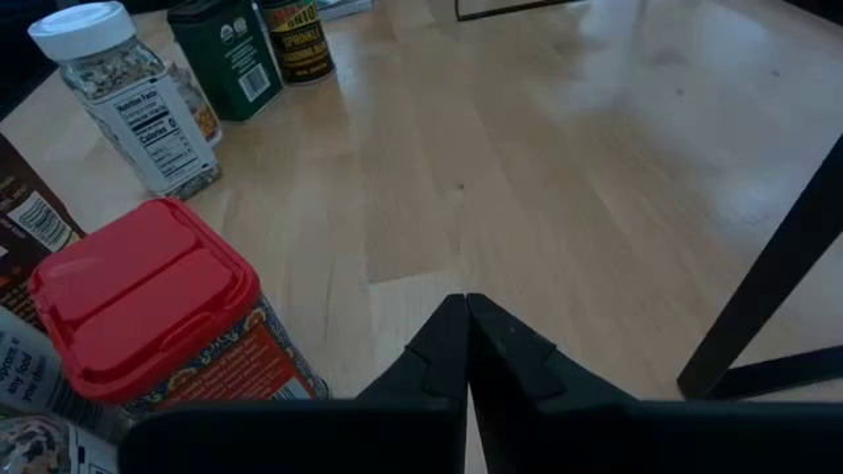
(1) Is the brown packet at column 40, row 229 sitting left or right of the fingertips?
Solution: Left
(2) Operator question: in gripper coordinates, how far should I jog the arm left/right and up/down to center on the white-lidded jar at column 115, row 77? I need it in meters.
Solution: Left: 0.172 meters; up: 0.057 meters
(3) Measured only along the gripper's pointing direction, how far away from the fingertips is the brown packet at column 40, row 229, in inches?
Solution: 3.5 inches
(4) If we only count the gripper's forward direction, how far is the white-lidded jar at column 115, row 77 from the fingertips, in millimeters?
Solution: 140 millimeters
